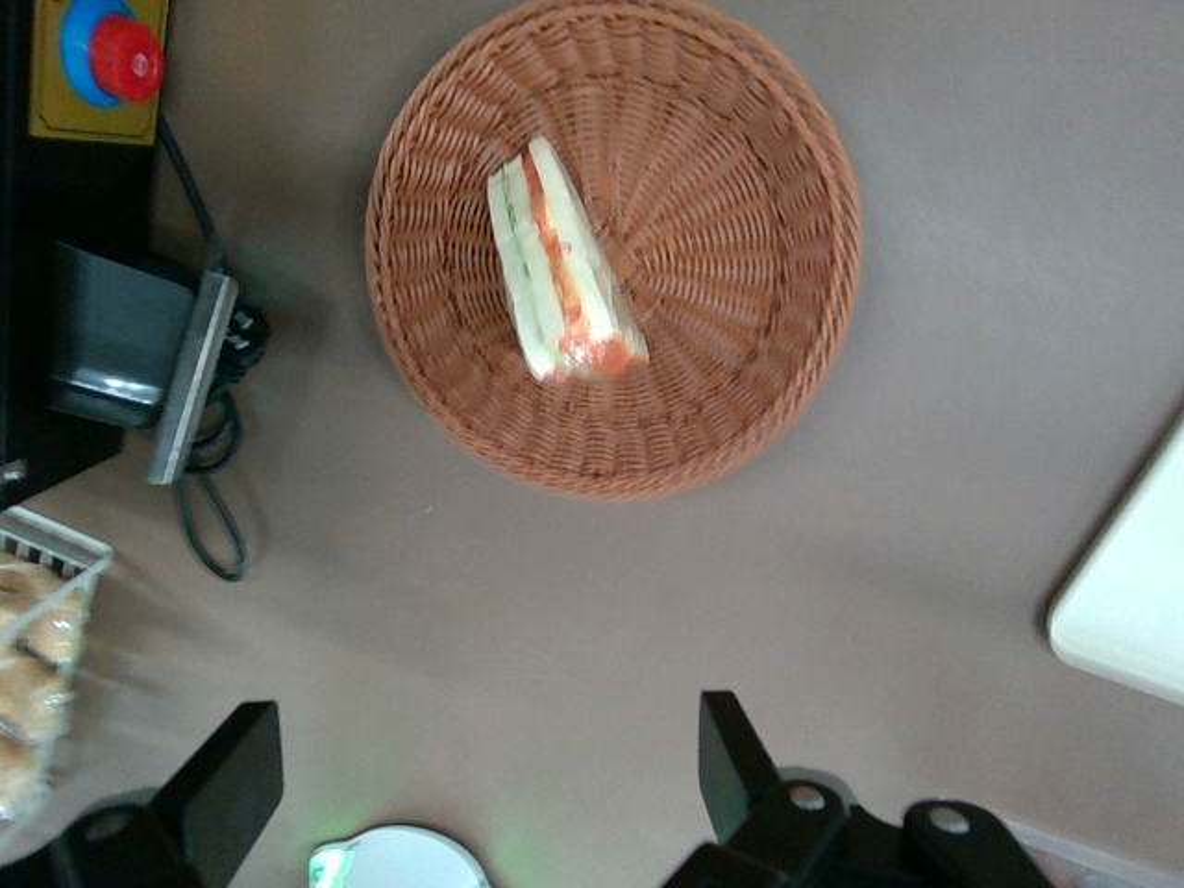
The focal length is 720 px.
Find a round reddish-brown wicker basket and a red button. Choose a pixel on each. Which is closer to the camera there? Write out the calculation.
Round reddish-brown wicker basket: pixel (740, 222), depth ≈ 44.4 cm
Red button: pixel (111, 49), depth ≈ 38.1 cm
Depths: 38.1 < 44.4
Answer: red button
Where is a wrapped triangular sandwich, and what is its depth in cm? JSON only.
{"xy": [561, 271], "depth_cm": 38.1}
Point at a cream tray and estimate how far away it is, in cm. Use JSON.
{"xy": [1129, 592], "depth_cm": 52.3}
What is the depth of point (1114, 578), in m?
0.520
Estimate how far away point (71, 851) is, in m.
0.095
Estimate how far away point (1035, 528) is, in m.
0.515
